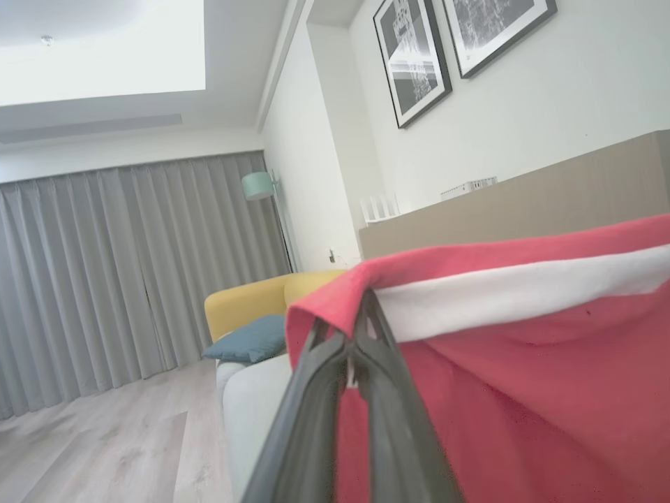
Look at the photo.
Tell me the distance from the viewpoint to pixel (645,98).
I'd estimate 0.833 meters.
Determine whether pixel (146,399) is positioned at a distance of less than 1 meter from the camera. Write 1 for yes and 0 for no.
0
